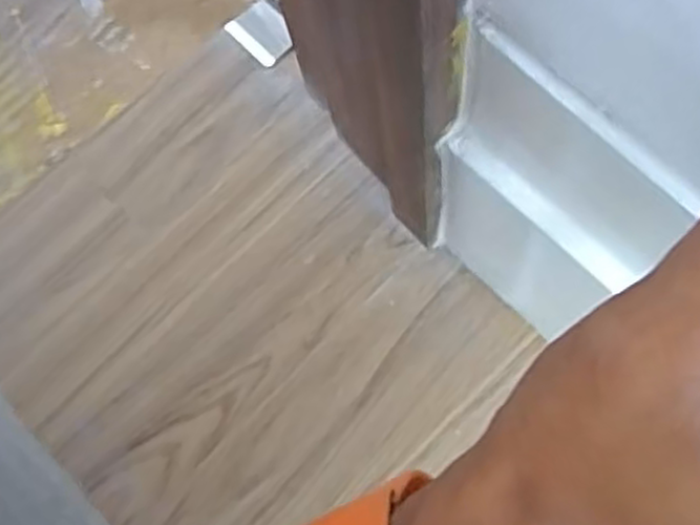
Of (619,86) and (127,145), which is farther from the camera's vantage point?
(127,145)

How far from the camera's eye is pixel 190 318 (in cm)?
59.9

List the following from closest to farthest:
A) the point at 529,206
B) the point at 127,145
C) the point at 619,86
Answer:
the point at 619,86, the point at 529,206, the point at 127,145

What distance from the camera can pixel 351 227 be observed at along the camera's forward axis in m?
0.605

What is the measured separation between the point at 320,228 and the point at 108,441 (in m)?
0.217

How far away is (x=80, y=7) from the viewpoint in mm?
199

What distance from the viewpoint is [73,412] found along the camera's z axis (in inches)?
23.07

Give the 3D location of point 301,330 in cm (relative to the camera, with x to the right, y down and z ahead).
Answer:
(-3.5, 5.0, 59.0)

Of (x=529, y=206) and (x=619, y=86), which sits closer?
(x=619, y=86)

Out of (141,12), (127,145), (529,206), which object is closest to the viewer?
(141,12)

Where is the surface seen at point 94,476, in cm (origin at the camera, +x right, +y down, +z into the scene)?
(-18.0, 15.2, 57.4)

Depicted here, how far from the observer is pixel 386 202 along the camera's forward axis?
1.990 feet

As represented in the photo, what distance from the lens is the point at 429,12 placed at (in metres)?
0.292

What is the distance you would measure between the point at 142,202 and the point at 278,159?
109 millimetres

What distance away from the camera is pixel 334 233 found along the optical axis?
1.985ft

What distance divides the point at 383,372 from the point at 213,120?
24.1 centimetres

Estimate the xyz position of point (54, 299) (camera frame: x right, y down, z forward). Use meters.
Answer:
(-0.221, 0.028, 0.612)

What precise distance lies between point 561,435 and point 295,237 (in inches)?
17.22

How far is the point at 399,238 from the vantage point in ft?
1.964

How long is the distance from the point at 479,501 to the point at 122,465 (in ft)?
1.384

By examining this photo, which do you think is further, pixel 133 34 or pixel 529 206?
pixel 529 206

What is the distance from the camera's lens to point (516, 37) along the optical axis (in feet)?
0.988

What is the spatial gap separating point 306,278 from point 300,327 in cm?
3.7
